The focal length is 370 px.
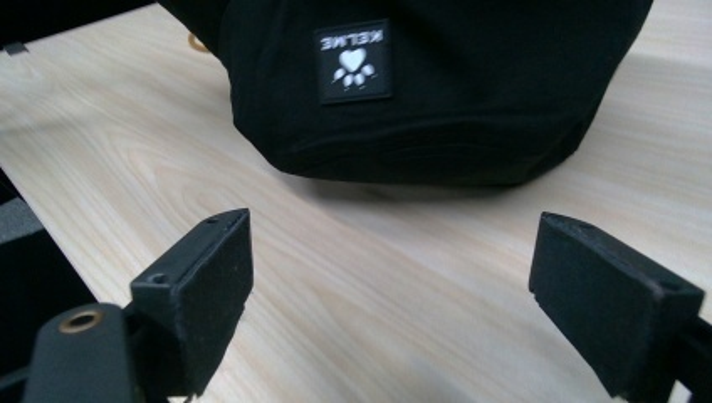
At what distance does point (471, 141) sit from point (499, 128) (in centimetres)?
1.2

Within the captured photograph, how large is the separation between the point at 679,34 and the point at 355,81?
1.050 feet

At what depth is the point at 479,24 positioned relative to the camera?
0.467 feet

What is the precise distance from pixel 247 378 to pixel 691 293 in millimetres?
136

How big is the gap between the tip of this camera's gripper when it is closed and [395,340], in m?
0.058

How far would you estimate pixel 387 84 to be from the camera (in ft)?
0.488

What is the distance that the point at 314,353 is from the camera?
0.144 m

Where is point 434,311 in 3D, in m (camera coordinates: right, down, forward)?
(0.032, 0.045, 0.150)

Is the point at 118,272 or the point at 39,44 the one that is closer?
the point at 118,272

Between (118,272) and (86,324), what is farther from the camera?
(118,272)

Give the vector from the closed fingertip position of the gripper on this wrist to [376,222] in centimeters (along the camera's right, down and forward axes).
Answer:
(0.2, 0.5, 7.7)

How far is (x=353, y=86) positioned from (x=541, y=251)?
0.096 metres

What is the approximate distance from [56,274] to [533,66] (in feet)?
0.856

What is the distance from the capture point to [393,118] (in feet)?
0.501

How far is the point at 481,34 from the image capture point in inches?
5.64

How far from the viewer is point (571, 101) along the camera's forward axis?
152mm

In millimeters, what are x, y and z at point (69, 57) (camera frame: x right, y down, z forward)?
(-353, -177, 447)

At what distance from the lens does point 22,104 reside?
354mm

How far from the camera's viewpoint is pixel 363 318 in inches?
5.99

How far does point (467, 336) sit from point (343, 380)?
50mm

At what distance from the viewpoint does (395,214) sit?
192 millimetres

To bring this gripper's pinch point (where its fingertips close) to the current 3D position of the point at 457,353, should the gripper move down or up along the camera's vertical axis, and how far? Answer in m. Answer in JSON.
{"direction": "down", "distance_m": 0.051}

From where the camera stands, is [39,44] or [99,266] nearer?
[99,266]

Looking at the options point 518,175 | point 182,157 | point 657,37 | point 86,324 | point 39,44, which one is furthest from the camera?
point 39,44

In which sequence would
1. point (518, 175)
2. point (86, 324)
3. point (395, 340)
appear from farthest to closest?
1. point (518, 175)
2. point (395, 340)
3. point (86, 324)

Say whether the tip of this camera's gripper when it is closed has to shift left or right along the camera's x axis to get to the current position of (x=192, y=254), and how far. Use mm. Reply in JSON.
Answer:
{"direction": "left", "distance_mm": 40}

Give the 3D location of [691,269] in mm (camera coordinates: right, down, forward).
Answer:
(138, 28, 150)
